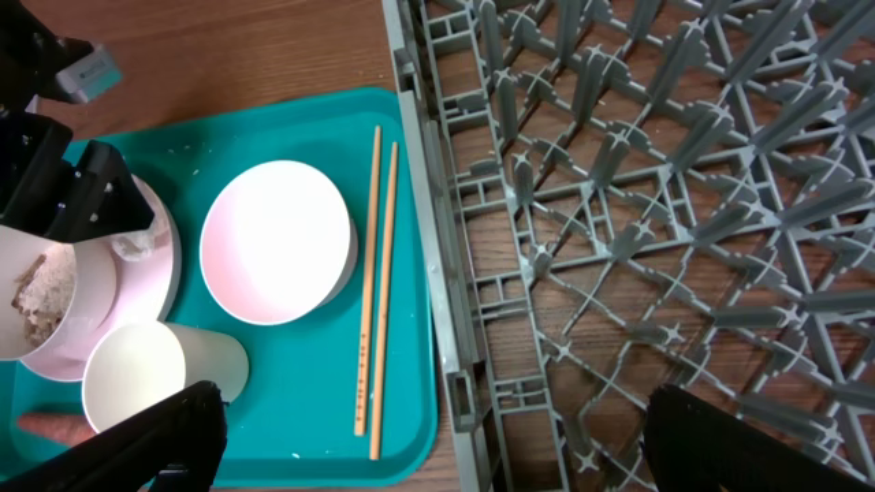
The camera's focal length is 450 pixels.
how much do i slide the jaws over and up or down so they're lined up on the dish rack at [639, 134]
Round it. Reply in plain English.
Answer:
Jog 5 in right and 1 in up.
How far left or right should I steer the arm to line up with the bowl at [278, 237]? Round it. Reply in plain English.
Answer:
About 5 in left.
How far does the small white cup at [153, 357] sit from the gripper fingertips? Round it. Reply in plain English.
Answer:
That's about 10 in.
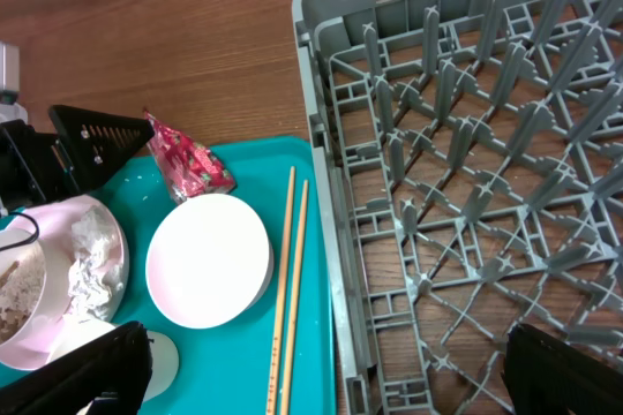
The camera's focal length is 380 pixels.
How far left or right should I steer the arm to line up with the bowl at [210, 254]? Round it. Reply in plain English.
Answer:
About 5 in left.
